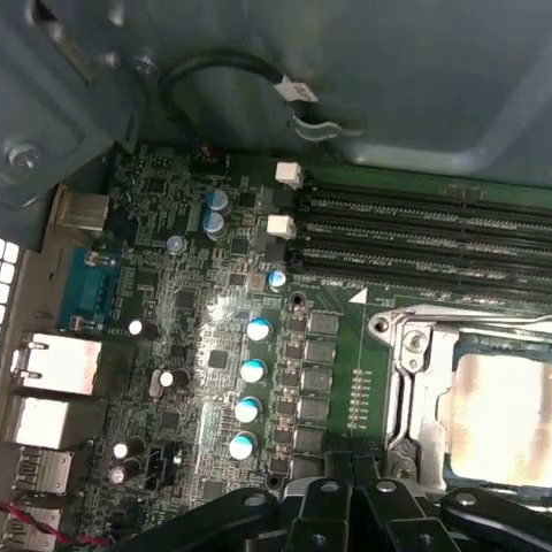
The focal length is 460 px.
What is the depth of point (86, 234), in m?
0.166
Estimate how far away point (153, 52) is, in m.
0.130
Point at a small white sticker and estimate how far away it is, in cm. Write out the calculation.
Pixel: (291, 91)
Opposite edges: (276, 85), (317, 100)
Span in the image = √((317 - 276)² + (100 - 85)²) = 44 px
Actual span ≈ 1.4 cm
Distance = focal length · actual span / span in the image = 460 · 1.4 / 44 = 14.6 cm
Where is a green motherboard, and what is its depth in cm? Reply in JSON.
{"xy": [199, 286], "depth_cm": 17.7}
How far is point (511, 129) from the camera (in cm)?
15.2
